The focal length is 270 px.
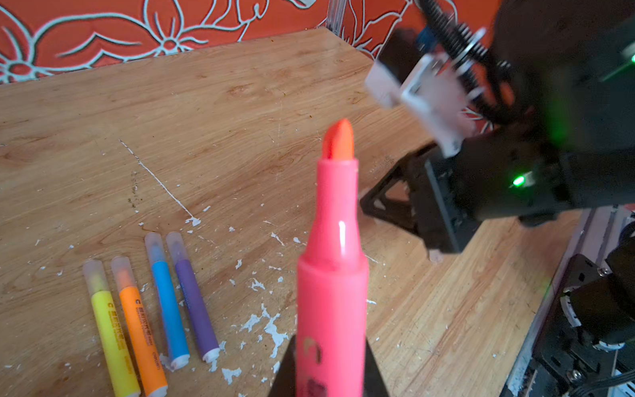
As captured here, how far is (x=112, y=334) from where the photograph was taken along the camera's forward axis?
0.24 m

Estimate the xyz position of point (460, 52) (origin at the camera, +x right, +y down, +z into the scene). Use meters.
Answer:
(0.089, -0.085, 0.164)

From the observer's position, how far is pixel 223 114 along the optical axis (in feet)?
1.49

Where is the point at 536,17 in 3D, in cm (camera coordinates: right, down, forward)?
(8.3, -6.4, 10.0)

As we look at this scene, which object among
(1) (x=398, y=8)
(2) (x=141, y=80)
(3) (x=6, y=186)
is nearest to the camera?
(3) (x=6, y=186)

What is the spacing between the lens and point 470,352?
0.957 feet

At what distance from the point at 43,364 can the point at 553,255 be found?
1.964ft

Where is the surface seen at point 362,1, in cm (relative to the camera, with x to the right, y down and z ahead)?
(12.2, -49.3, 71.1)

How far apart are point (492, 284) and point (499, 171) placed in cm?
25.1

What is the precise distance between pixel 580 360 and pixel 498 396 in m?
0.11

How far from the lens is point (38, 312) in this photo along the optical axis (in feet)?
0.83

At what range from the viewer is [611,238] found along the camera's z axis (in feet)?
1.43

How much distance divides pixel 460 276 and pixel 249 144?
1.136ft

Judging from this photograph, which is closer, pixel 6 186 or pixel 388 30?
pixel 6 186

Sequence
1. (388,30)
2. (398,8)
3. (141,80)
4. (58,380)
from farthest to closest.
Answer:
(388,30) > (398,8) > (141,80) > (58,380)

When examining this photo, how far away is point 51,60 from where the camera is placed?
45.4 centimetres

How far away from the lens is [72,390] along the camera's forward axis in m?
0.23

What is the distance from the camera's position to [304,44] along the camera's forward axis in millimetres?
657

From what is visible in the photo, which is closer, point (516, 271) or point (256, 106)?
point (516, 271)

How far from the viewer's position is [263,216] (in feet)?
1.15

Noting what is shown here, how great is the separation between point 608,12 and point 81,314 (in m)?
0.39

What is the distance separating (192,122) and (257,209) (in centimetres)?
18.9

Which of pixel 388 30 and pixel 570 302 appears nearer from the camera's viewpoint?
pixel 570 302
